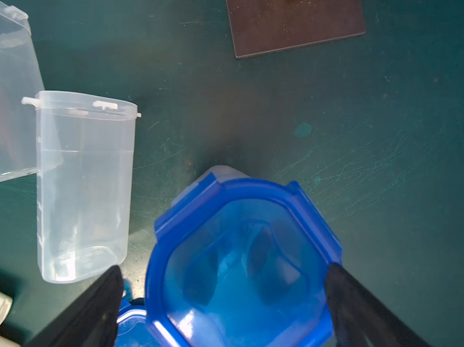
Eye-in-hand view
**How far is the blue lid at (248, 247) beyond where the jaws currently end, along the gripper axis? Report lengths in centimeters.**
1.5 centimeters

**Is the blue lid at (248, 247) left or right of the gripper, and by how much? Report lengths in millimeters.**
right by 13 millimeters

